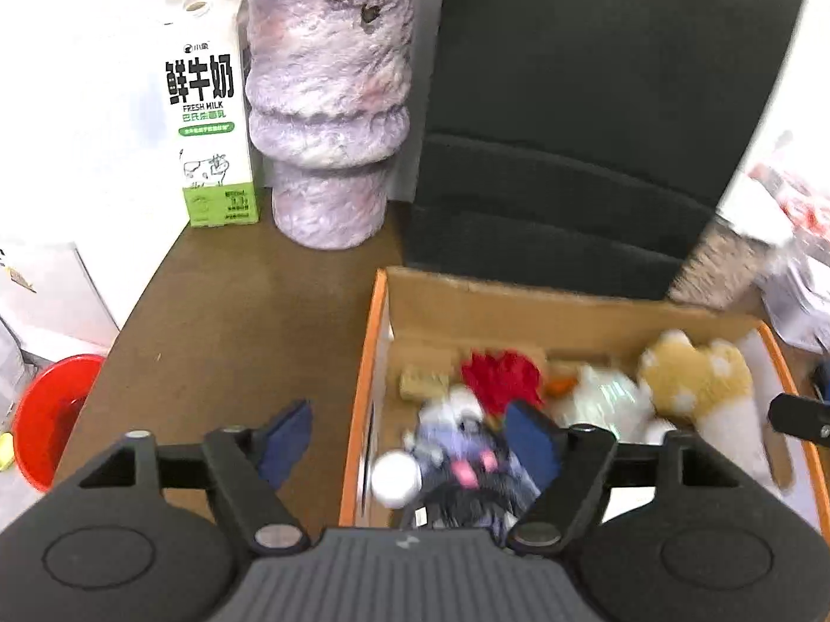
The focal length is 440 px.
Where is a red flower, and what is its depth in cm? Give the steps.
Pixel: (502, 375)
Endpoints: (465, 386), (543, 381)
Span in pixels = sqrt((543 - 465)**2 + (386 - 381)**2) = 78 px
Physical span ~ 5.3 cm
Depth = focal length * physical span / span in pixels = 440 * 5.3 / 78 = 29.9 cm
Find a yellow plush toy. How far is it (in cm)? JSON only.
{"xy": [696, 382], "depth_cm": 27.6}
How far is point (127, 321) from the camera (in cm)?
31.9
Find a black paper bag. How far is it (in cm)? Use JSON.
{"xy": [590, 127], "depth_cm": 28.2}
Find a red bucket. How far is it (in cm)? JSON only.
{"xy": [52, 417], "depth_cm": 71.3}
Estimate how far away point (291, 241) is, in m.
0.400
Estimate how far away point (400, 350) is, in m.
0.324
